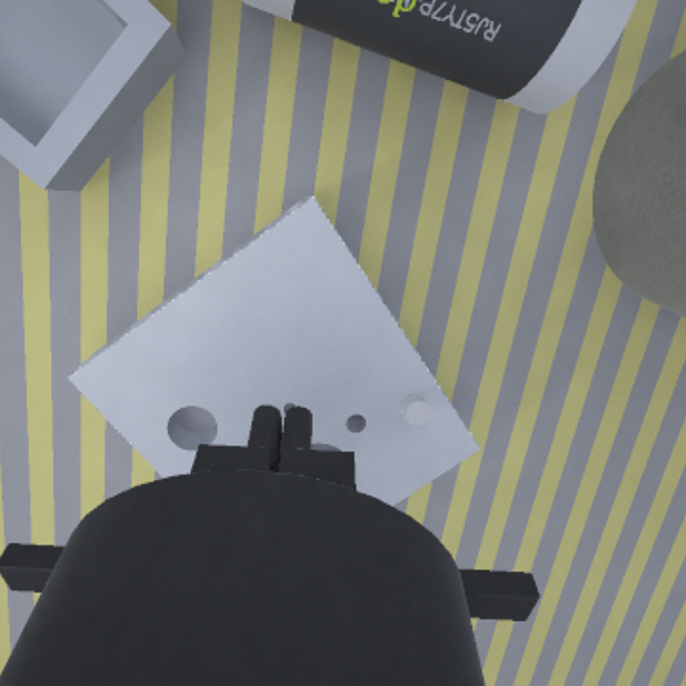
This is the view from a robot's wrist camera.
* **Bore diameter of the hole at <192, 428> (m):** 0.02
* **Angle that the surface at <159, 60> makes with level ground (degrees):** 90
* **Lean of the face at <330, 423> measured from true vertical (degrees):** 90
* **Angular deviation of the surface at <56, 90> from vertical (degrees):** 90
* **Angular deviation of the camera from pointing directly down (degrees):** 19
